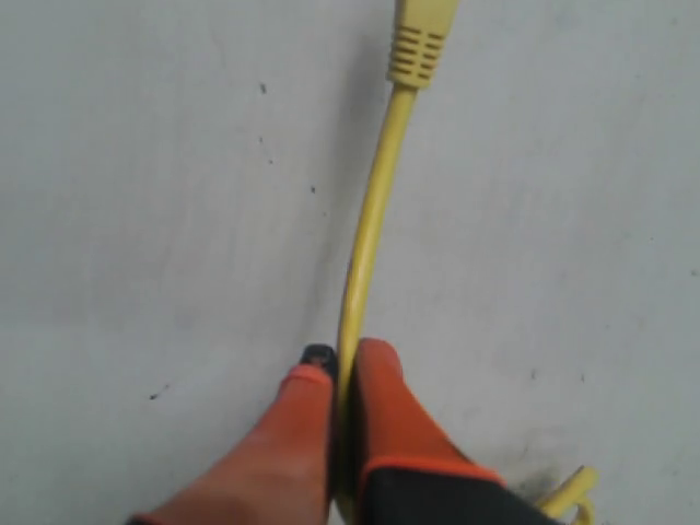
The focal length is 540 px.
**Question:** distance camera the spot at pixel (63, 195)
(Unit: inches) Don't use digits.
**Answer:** Five inches.

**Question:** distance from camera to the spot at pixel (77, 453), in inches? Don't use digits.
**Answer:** Six inches.

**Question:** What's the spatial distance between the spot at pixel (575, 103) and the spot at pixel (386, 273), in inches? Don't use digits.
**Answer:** Three inches.

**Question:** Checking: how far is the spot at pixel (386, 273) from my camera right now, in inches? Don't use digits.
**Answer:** Seven inches.

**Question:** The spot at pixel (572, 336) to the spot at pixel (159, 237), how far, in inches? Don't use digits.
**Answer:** Six inches.

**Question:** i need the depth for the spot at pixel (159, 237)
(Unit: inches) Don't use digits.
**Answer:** Six inches.

